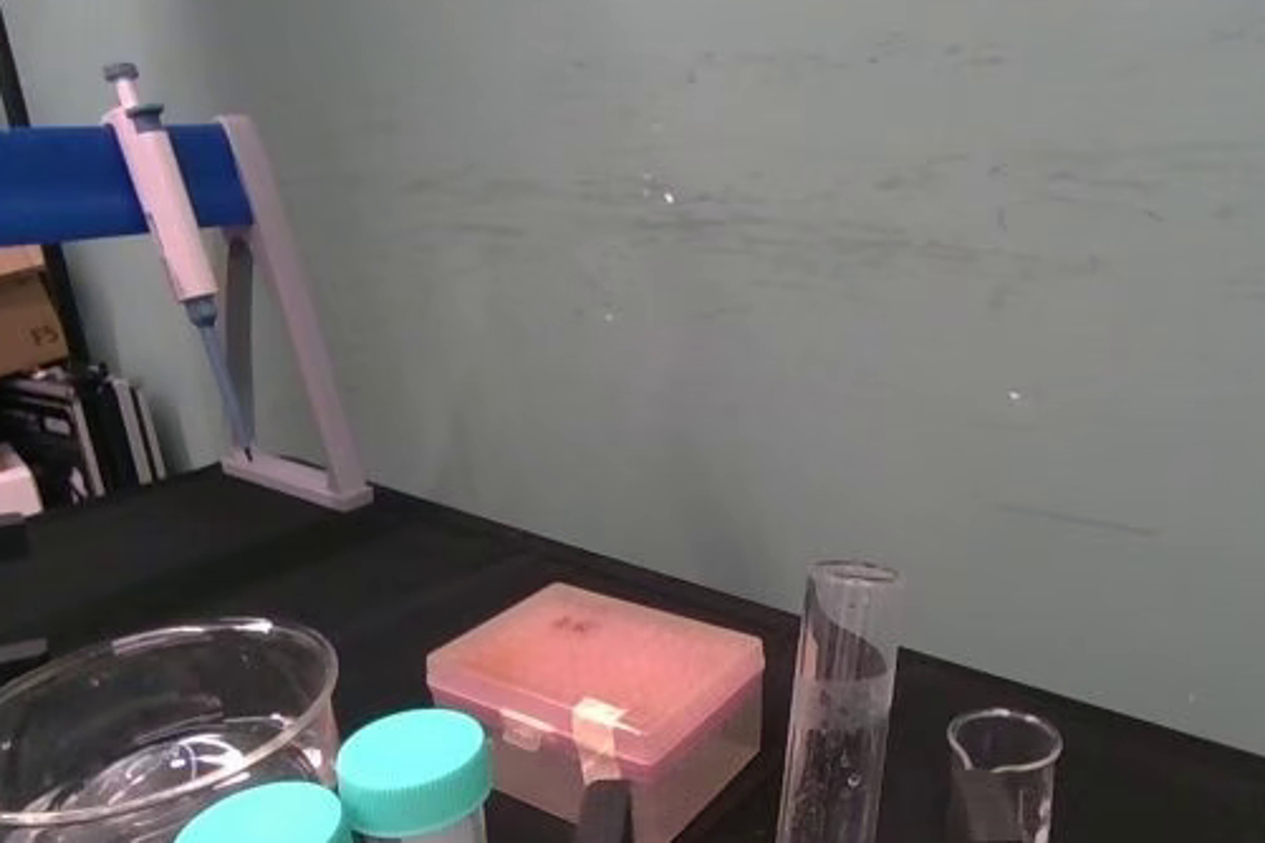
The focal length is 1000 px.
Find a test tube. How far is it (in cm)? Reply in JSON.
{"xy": [852, 599], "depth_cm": 17.4}
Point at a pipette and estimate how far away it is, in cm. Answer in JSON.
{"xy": [137, 119], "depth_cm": 60.1}
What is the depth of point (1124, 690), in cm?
75.3
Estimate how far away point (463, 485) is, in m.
1.181
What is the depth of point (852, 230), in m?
0.776
